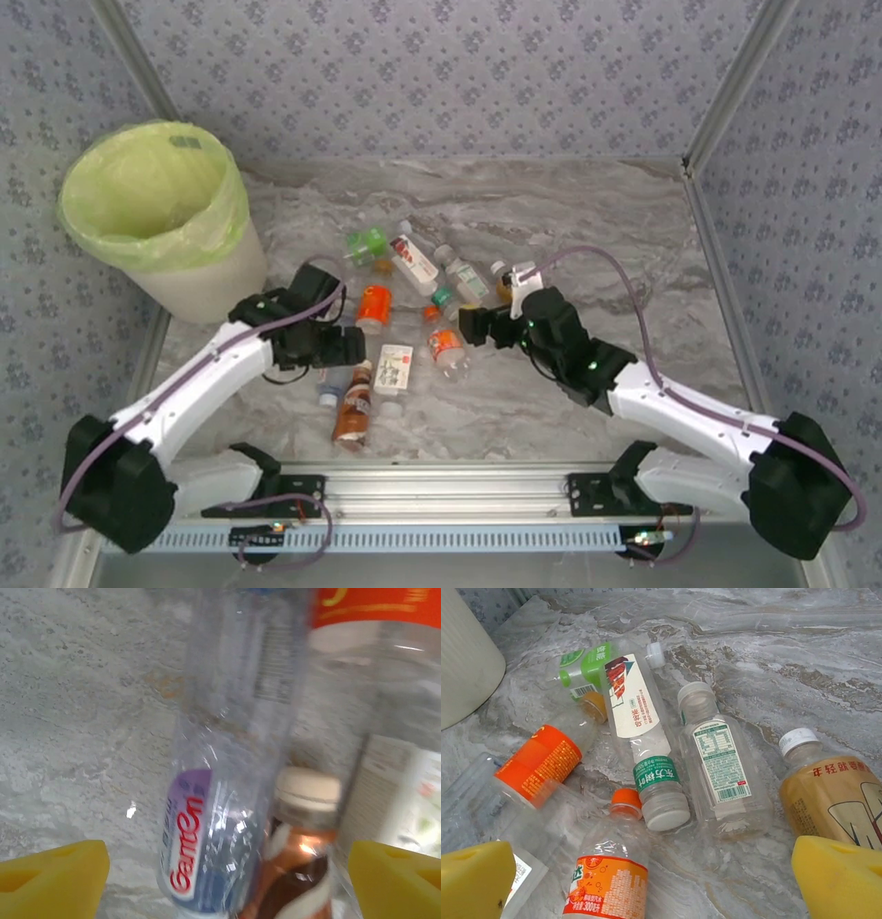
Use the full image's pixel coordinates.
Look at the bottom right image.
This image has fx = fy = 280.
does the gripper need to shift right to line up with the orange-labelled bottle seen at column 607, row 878 nope
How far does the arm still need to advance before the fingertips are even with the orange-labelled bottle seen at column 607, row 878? 7.4 cm
